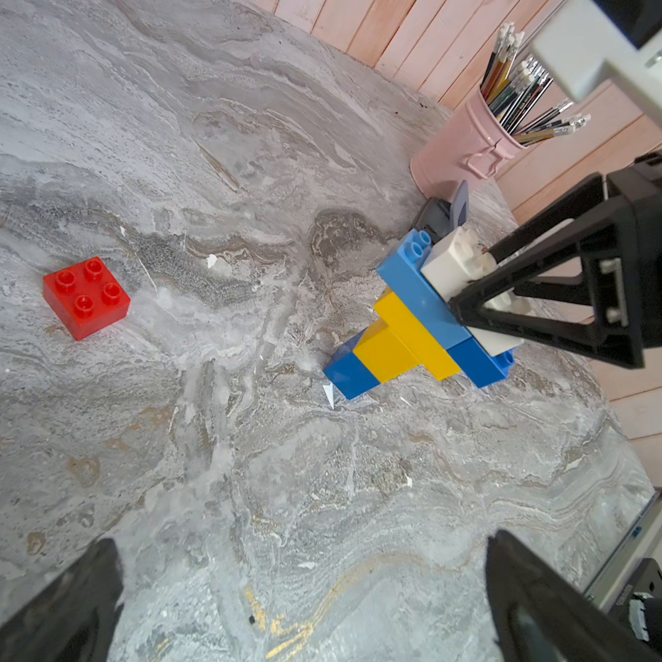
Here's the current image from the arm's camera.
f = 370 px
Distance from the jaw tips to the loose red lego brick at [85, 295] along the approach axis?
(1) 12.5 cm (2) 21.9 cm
(1)
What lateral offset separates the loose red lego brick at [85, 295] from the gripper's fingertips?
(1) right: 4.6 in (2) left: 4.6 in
(2)
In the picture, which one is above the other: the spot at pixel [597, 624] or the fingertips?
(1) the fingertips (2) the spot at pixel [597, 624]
(1)
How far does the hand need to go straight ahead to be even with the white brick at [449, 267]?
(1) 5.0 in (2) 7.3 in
(1)
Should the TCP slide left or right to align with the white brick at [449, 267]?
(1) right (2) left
(1)
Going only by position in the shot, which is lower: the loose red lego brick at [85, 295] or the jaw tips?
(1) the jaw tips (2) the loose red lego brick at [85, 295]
(1)
